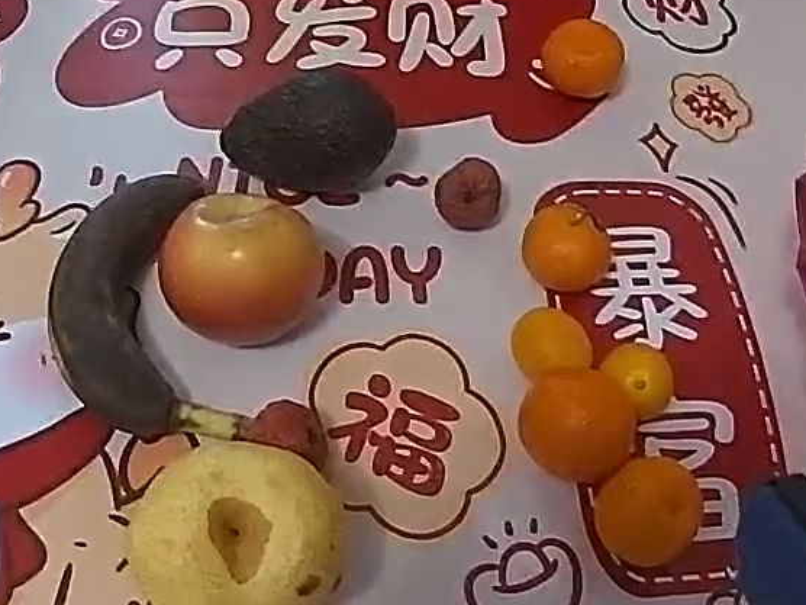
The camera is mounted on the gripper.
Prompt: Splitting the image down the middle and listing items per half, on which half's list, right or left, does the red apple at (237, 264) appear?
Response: left

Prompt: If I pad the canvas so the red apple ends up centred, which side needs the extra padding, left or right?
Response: left

